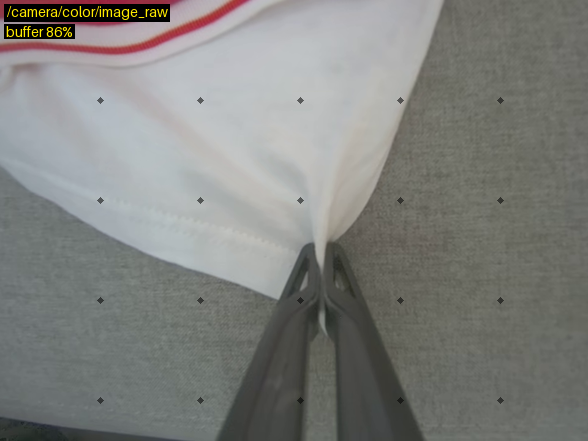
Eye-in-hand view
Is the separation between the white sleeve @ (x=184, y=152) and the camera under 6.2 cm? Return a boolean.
false

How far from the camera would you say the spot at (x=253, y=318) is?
about 10.2 cm

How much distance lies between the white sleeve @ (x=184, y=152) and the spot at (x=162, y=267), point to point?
about 4.0 cm

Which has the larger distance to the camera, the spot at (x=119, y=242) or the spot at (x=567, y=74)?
the spot at (x=119, y=242)

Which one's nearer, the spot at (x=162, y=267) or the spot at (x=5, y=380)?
the spot at (x=162, y=267)

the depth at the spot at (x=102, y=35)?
about 10.2 cm

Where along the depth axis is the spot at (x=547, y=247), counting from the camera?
about 7.9 cm

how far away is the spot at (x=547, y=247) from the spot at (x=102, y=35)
about 15.5 cm

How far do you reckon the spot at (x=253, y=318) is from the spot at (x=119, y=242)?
about 5.4 cm

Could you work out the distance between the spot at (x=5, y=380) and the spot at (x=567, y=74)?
about 24.2 cm

